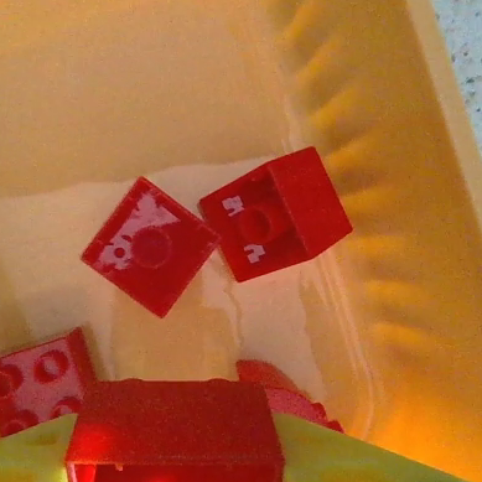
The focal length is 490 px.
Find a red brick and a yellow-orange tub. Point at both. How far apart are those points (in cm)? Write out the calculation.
Red brick: pixel (174, 447), depth ~ 7.2 cm
Yellow-orange tub: pixel (19, 82), depth ~ 17.0 cm
Offset in the image plane ~ 10.5 cm
Depth offset = 17.0 - 7.2 = 9.8 cm
Distance = sqrt(offset in the image plane**2 + depth offset**2) = sqrt(10.5**2 + 9.8**2) = 14.4 cm
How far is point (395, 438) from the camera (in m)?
0.17
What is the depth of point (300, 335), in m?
0.17
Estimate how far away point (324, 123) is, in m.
0.16
